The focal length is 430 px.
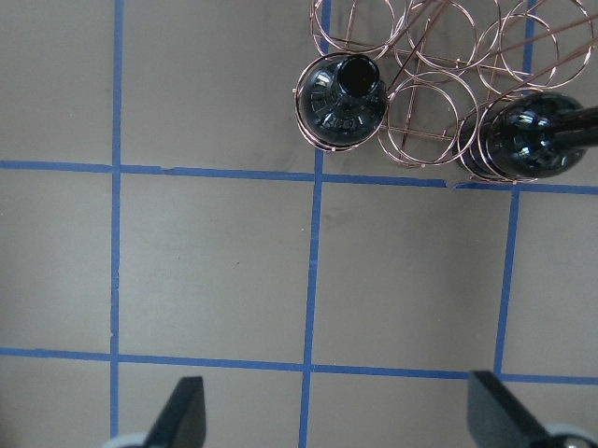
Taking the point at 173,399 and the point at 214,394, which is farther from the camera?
the point at 214,394

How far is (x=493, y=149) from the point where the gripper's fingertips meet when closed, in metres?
0.297

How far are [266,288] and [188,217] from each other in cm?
12.9

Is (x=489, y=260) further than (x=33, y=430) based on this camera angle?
No

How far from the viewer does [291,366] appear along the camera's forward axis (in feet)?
1.784

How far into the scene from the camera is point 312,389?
0.546m

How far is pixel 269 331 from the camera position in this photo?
540 mm

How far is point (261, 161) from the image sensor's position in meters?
0.517

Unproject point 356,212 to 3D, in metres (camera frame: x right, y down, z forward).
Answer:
(0.063, -0.011, 0.522)

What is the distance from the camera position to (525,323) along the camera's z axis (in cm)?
53.2

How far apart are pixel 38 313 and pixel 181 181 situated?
250 mm

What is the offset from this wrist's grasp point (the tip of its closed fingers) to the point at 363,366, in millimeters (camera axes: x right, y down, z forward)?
(62, 122, 382)

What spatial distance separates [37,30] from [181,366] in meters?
0.441

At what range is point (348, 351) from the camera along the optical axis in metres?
0.540

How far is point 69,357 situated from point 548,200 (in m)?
0.625

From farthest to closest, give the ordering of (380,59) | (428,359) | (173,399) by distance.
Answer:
(428,359)
(380,59)
(173,399)

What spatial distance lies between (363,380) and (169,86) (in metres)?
0.431

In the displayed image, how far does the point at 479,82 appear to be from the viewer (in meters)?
0.502

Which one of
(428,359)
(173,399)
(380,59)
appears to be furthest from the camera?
(428,359)

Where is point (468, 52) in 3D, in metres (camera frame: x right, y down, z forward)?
(0.190, -0.195, 0.499)

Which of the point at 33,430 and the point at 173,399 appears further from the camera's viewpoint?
the point at 33,430

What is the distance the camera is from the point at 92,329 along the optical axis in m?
0.543

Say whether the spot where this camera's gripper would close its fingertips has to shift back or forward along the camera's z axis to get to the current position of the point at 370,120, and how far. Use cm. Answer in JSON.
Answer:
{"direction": "forward", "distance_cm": 18.9}

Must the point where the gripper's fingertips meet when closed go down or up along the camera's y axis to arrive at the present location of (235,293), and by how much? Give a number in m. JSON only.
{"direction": "down", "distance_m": 0.030}

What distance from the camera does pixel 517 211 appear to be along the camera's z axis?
0.518 m

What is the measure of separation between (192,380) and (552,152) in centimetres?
31.9

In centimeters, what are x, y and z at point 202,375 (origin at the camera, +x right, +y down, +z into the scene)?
(-13.0, 19.6, 54.7)
